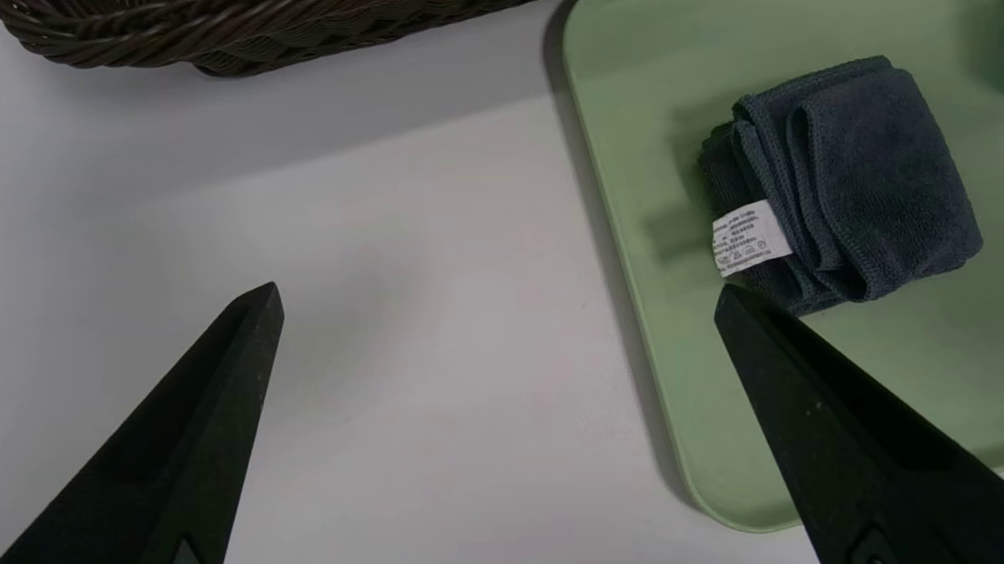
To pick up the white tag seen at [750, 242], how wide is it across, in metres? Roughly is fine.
About 0.03 m
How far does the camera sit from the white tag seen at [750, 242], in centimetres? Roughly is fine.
About 25 cm
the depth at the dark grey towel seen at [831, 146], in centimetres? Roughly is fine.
About 24 cm
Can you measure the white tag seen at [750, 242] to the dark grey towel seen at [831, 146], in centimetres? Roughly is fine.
About 5 cm
